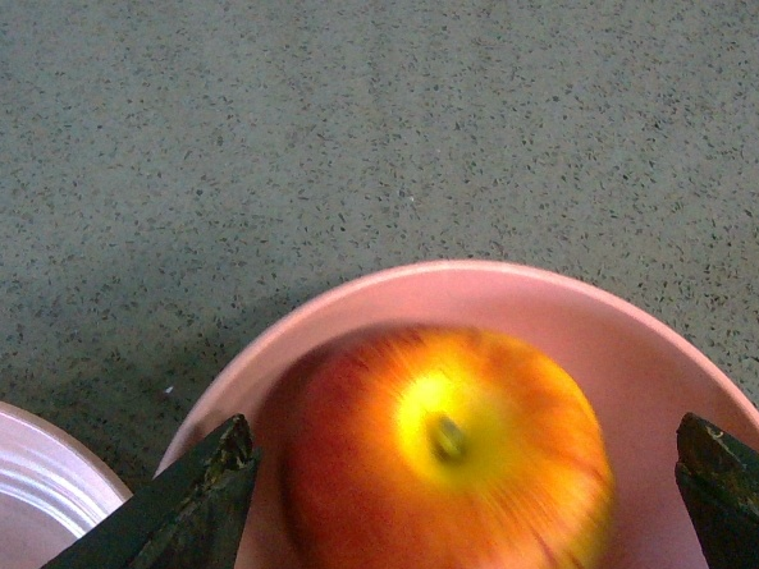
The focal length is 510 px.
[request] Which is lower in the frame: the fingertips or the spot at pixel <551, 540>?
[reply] the spot at pixel <551, 540>
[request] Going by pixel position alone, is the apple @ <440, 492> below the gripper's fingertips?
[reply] yes
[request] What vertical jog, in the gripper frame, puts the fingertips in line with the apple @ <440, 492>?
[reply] down: 0.2 inches
